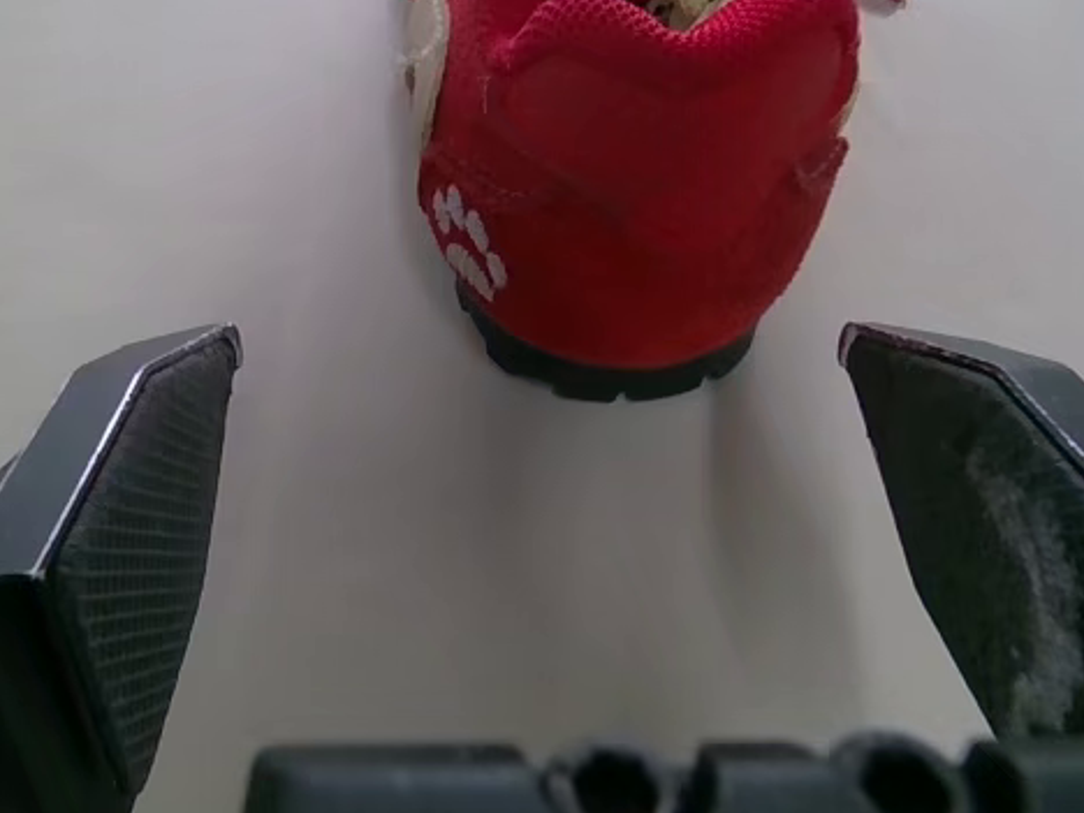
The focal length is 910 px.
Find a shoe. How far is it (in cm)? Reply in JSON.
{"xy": [635, 24], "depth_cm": 8.7}
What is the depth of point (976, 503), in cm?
7.6
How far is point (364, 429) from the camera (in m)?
0.134
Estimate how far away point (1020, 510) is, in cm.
7.0
